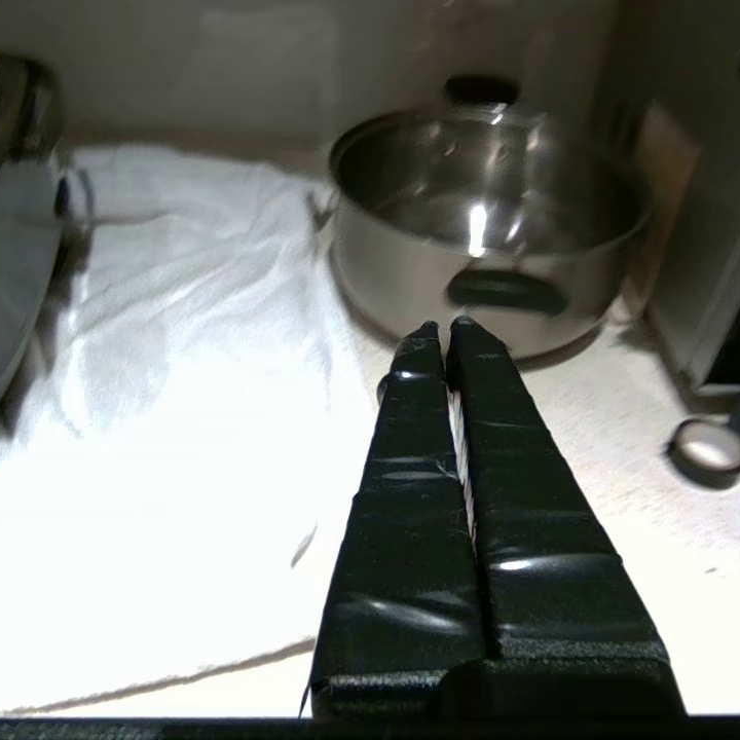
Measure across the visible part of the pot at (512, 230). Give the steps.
Physical size ≈ 21.1 cm
Edges: (339, 200), (630, 252)
Size in pixels = √((630 - 339)² + (252 - 200)²) = 296 px
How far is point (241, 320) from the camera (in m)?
0.527
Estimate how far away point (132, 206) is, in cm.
62.0
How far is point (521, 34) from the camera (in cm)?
64.4
